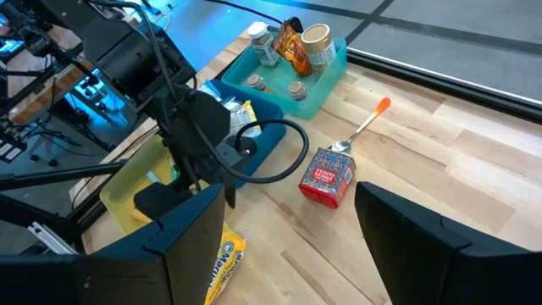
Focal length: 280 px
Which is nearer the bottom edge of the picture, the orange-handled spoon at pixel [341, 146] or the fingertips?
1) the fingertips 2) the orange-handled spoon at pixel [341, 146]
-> 1)
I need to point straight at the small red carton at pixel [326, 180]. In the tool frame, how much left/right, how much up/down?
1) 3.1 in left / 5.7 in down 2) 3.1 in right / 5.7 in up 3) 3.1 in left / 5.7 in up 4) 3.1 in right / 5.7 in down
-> 4)
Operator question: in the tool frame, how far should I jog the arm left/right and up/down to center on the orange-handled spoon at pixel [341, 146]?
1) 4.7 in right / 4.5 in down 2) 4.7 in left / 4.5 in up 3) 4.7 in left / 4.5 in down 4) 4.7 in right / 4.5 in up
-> 1)
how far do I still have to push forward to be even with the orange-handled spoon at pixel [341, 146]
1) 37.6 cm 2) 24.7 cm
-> 1)
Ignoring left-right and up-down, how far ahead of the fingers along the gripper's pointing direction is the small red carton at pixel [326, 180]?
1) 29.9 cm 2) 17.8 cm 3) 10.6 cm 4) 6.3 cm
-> 1)
